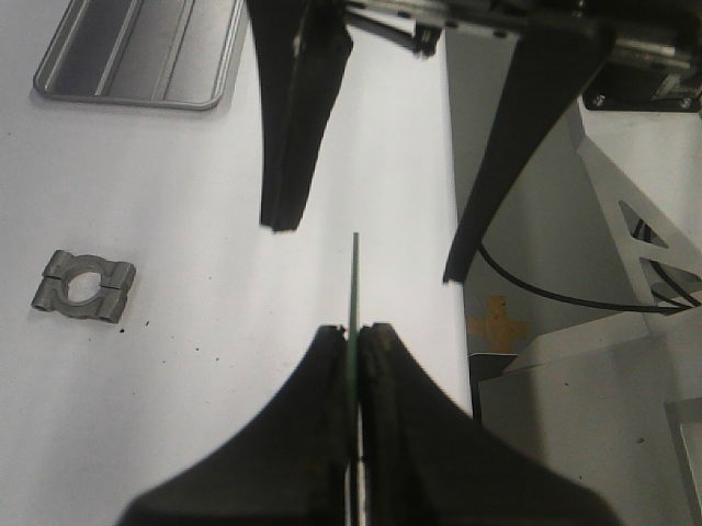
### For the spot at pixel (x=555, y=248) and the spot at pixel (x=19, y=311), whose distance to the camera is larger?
spot at pixel (x=555, y=248)

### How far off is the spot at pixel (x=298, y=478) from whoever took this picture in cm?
5.9

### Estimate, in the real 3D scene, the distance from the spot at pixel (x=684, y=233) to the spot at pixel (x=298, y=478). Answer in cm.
44.2

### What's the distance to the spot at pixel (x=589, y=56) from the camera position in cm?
13.3

